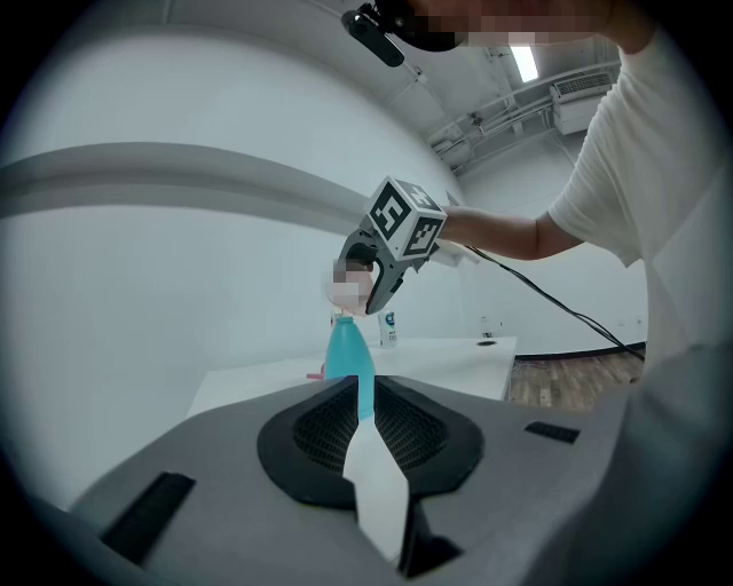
Which one is closer to the lens, point column 372, row 339 or point column 255, row 293, in this image? Point column 255, row 293 is closer to the camera.
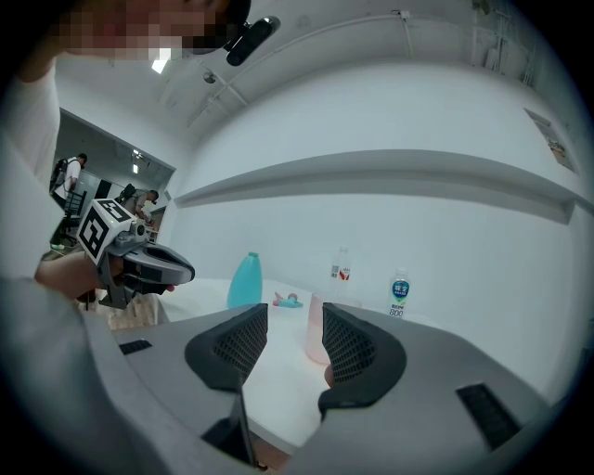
Which one is closer to the lens, point column 324, row 271 or point column 383, row 234, in this image? Point column 383, row 234 is closer to the camera.
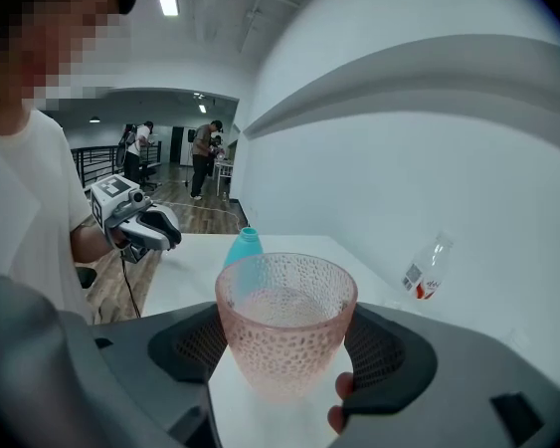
Which one is closer to the lens, point column 357, row 234 or point column 400, row 151, in this image? Point column 400, row 151 is closer to the camera.
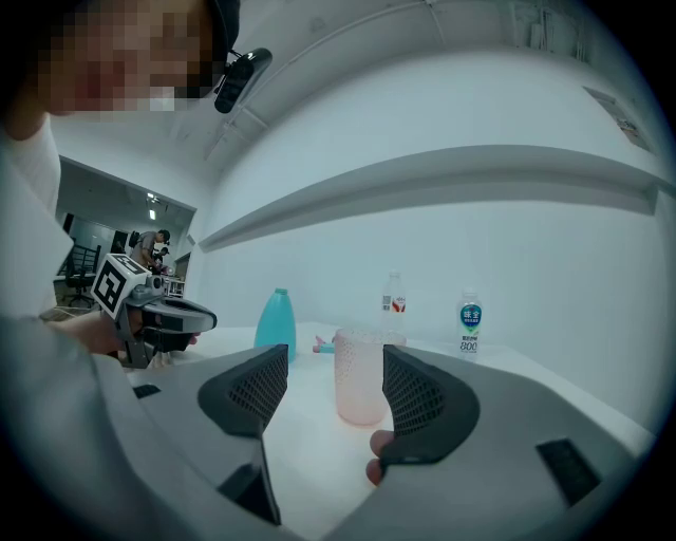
Which one is closer to the lens, point column 256, row 344 or point column 212, row 250, in this image? Point column 256, row 344 is closer to the camera.
